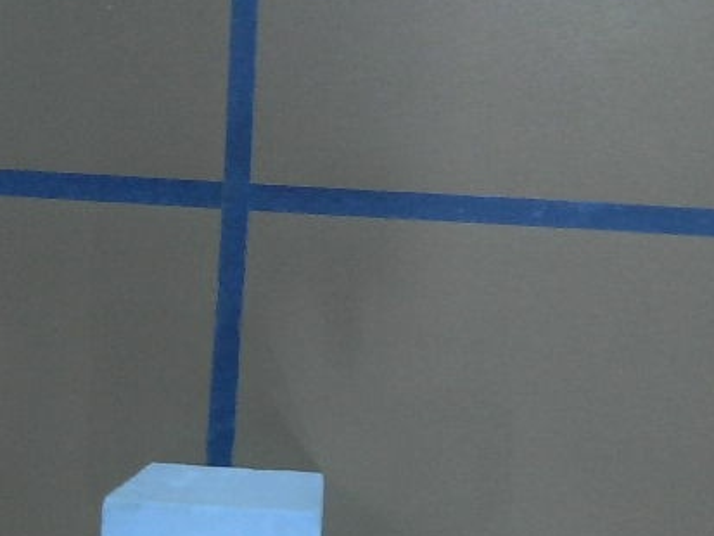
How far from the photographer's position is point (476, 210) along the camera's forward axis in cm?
29.0

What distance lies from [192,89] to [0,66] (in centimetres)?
7.3

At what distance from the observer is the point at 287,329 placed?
28.5cm

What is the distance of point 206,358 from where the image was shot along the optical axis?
284 millimetres

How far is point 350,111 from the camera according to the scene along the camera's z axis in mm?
292

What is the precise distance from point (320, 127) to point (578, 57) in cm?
9.6

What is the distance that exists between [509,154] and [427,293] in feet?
0.19

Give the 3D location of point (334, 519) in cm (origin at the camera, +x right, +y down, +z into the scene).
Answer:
(-0.8, 8.9, 28.1)

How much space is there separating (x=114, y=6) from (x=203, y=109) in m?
0.05

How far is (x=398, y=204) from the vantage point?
0.29 m

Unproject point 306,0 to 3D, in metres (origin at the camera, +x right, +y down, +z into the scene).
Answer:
(-0.019, -0.098, 0.294)

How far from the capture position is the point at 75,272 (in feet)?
0.94

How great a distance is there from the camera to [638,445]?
0.935ft

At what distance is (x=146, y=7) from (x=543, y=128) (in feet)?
0.50

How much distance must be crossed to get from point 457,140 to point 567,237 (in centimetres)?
5.2

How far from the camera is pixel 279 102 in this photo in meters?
0.29

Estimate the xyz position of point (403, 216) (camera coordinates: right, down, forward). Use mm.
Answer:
(17, -18, 289)

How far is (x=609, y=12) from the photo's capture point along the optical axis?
0.30 m
